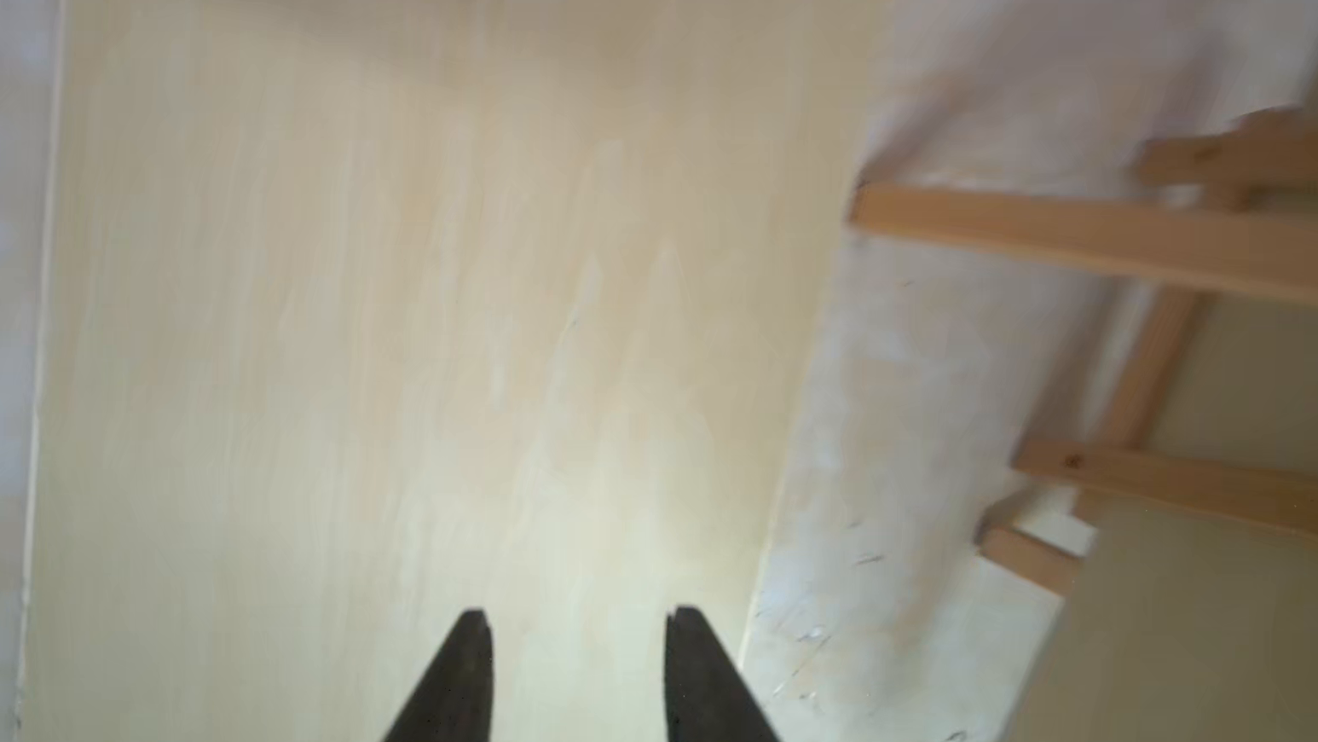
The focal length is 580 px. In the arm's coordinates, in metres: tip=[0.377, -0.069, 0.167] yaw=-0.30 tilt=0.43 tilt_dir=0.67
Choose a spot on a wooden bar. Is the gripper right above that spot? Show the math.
Wooden bar: at (1251, 269)
Going straight down, the gripper lands at: (487, 406)
Offset right in the picture ≈ 0.200 m
Offset up in the picture ≈ 0.054 m
Picture right, in the arm's axes = (cos(yaw), sin(yaw)) = (cos(-0.30), sin(-0.30)) = (0.955, -0.296)
Picture up, in the arm's axes = (-sin(yaw), cos(yaw)) = (0.296, 0.955)
Move = offset right × picture right + offset up × picture up = 0.200 × (0.955, -0.296) + 0.054 × (0.296, 0.955) = (0.207, -0.008) m
Target = tip + move = (0.377, -0.069) + (0.207, -0.008) = (0.584, -0.077) m
Distance to move = √(0.207² + (-0.008)²) = 0.207 m
Lined up (within 0.02 m)? 0.207 ≥ 0.02, so no
